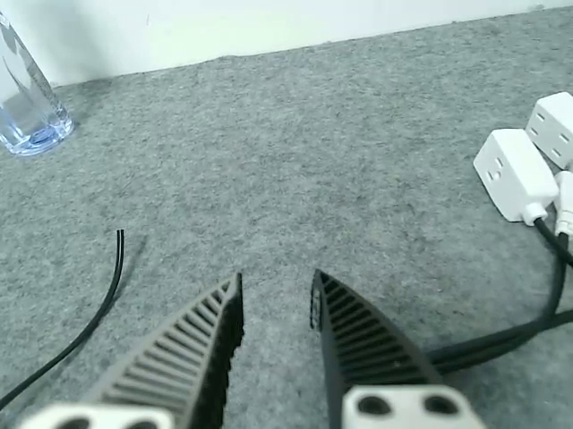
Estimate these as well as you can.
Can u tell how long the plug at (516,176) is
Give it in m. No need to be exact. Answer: Roughly 0.06m
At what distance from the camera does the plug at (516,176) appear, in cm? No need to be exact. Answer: Roughly 22cm
